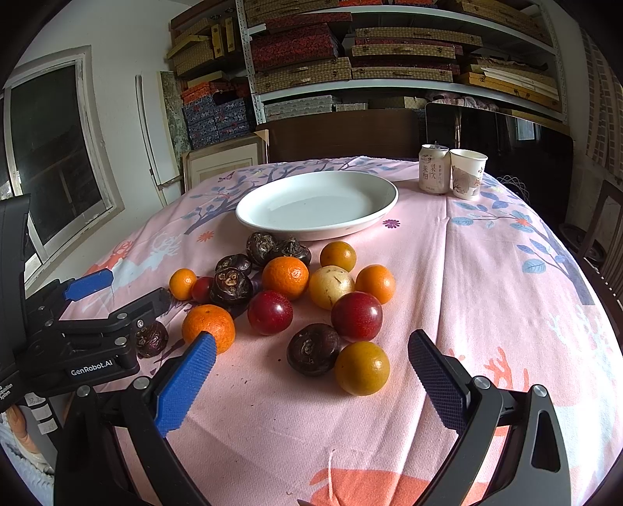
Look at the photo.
The range from the camera to point (157, 217) is 49 centimetres.
The distance from the camera to point (133, 281) comes out to 30 centimetres.
From where the picture was taken, point (166, 317) is about 24 centimetres away.
Point (117, 250) has a depth from the camera of 38 centimetres.
The straight-line distance between point (157, 217) and point (293, 468) is 59 centimetres.
From the lens, point (293, 468) is about 10 centimetres away.
Measured from the camera, the farther of point (207, 136) and point (394, 448) is point (207, 136).
